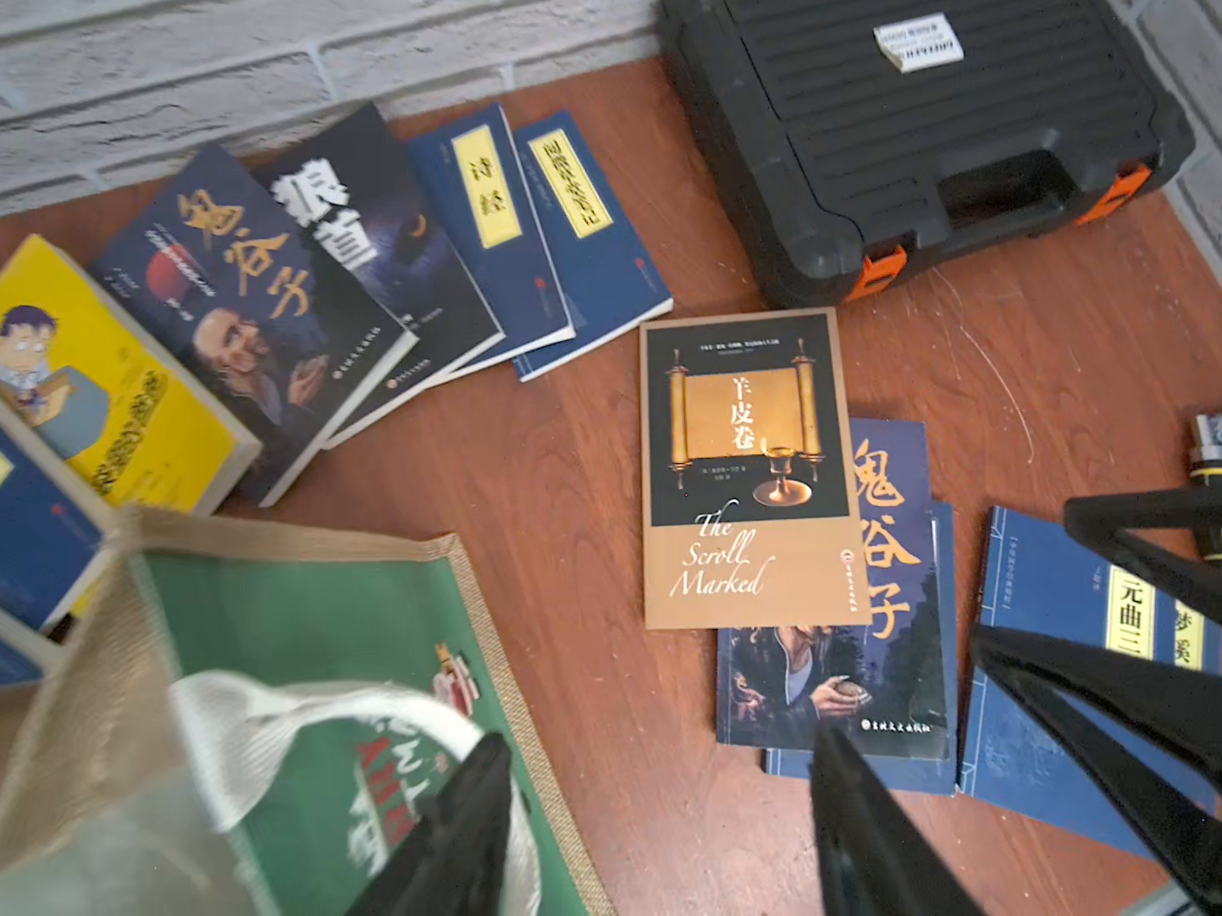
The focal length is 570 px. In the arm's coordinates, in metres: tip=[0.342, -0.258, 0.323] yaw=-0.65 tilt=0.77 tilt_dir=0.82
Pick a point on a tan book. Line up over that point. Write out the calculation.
Tan book: pixel (749, 472)
Where the gripper would land: (626, 636)
Error right in the image ≈ 0.084 m
Error up in the image ≈ 0.103 m
Image right, in the arm's axes = (cos(yaw), sin(yaw)) = (cos(-0.65), sin(-0.65)) = (0.796, -0.605)
Image up, in the arm's axes = (-sin(yaw), cos(yaw)) = (0.605, 0.796)
Move = error right × image right + error up × image up = 0.084 × (0.796, -0.605) + 0.103 × (0.605, 0.796) = (0.129, 0.031) m
Target = tip + move = (0.342, -0.258) + (0.129, 0.031) = (0.471, -0.227) m
Distance to move = √(0.129² + 0.031²) = 0.133 m
Lined up already (within 0.02 m)? 0.133 ≥ 0.02, so no
